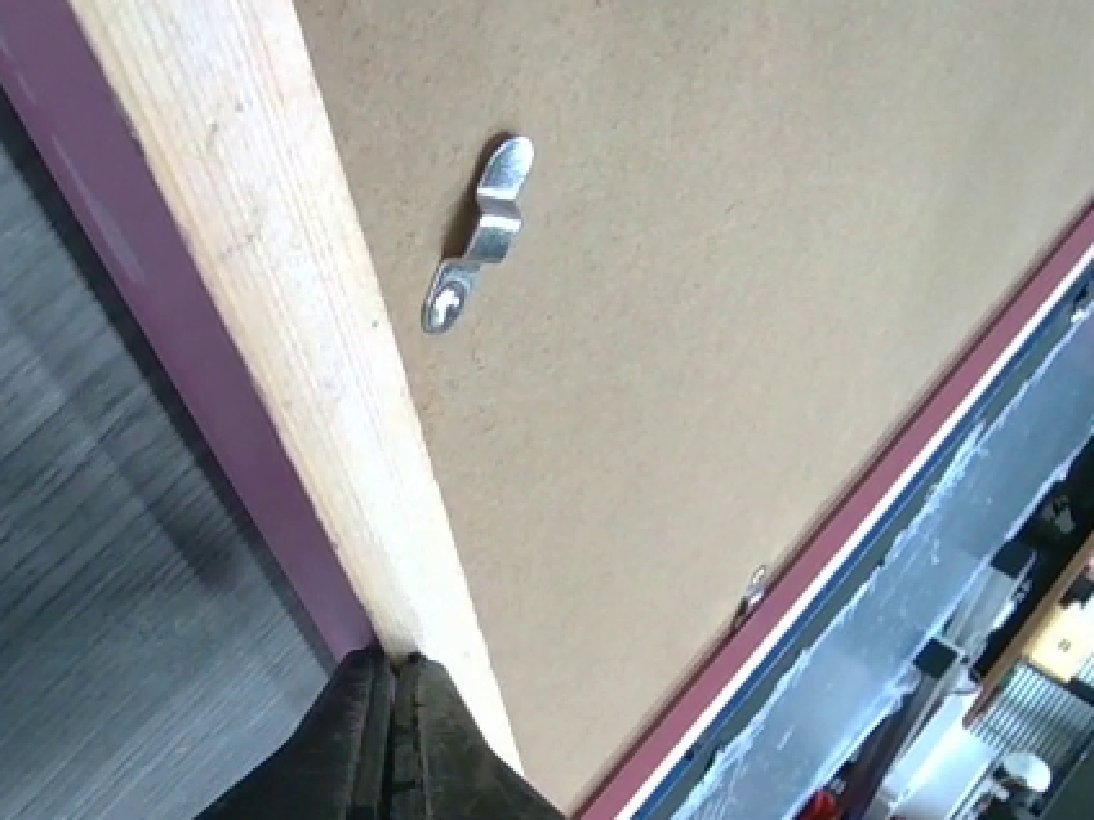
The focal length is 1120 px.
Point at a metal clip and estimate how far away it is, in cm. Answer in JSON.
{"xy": [504, 171], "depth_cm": 12.5}
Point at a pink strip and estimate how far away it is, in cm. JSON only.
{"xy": [617, 795], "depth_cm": 29.7}
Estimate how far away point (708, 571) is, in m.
0.271
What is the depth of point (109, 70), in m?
0.073
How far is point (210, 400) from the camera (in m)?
0.112
